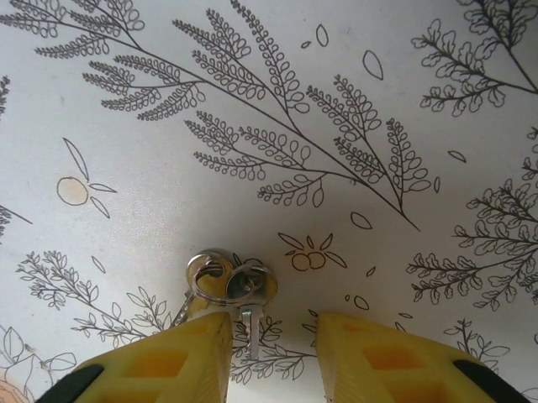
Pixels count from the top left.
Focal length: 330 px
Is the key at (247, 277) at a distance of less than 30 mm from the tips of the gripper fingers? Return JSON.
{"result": true}
